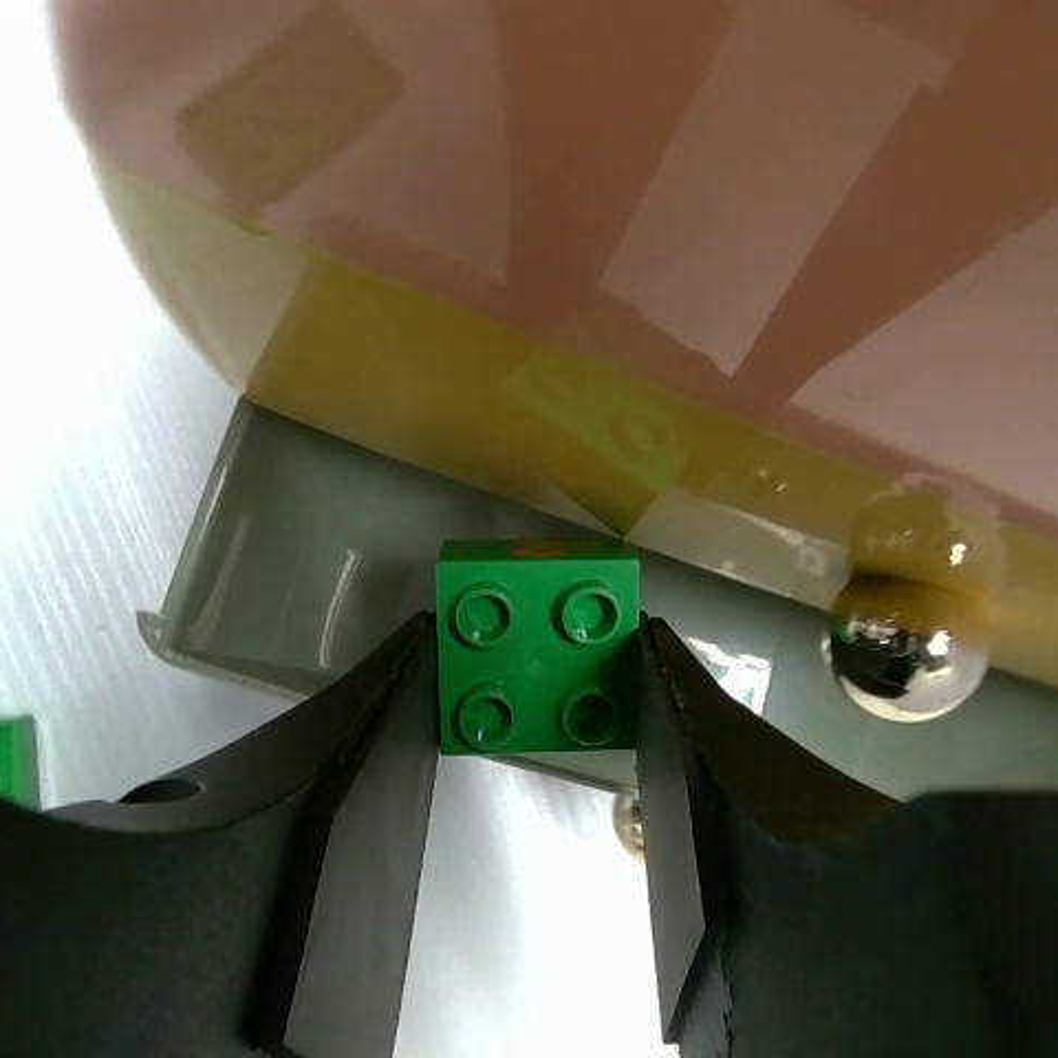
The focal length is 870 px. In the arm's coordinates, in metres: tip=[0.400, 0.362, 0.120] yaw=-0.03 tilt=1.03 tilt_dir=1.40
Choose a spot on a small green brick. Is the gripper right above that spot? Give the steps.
Small green brick: at (536, 616)
Spot straight below the gripper: (541, 638)
Gap right in the image ≈ -0.004 m
Gap up in the image ≈ 0.003 m
Image right, in the arm's axes = (cos(yaw), sin(yaw)) = (cos(-0.03), sin(-0.03)) = (1.000, -0.030)
Image up, in the arm's axes = (-sin(yaw), cos(yaw)) = (0.030, 1.000)
Move = gap right · image right + gap up · image up = -0.004 · (1.000, -0.030) + 0.003 · (0.030, 1.000) = (-0.004, 0.003) m
New position = tip + move = (0.400, 0.362) + (-0.004, 0.003) = (0.396, 0.365) m
Distance to move = √((-0.004)² + 0.003²) = 0.005 m
Lined up (within 0.02 m)? 0.005 < 0.02, so yes
